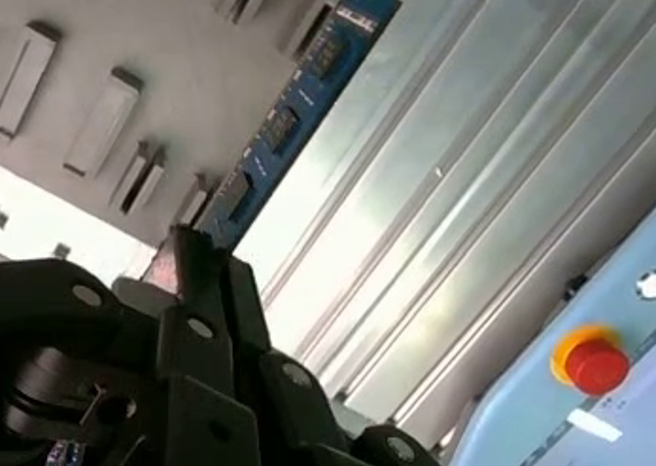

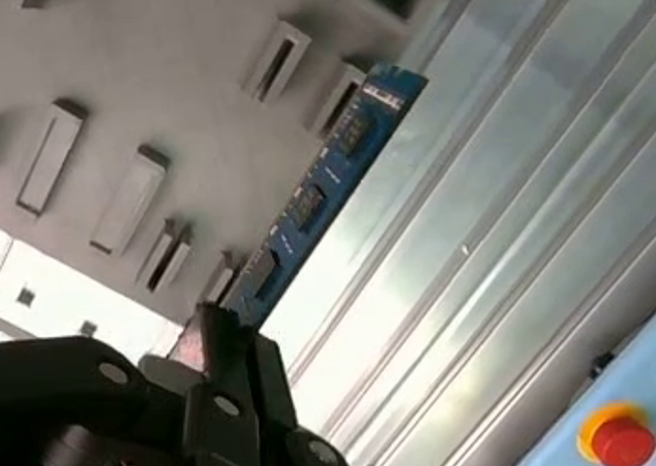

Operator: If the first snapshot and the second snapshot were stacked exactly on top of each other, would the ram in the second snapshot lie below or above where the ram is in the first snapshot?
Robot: below
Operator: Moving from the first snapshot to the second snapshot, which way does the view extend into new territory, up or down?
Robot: up
